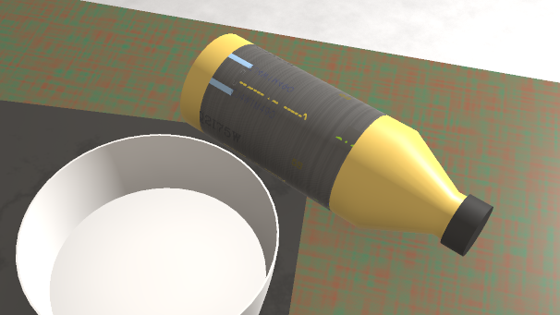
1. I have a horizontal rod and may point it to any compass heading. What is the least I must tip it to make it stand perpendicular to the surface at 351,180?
35 deg
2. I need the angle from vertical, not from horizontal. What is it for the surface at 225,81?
59 deg
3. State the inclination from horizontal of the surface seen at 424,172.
26 deg
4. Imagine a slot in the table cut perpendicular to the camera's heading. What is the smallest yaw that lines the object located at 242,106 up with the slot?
37 deg
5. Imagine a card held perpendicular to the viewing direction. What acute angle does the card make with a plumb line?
51 deg
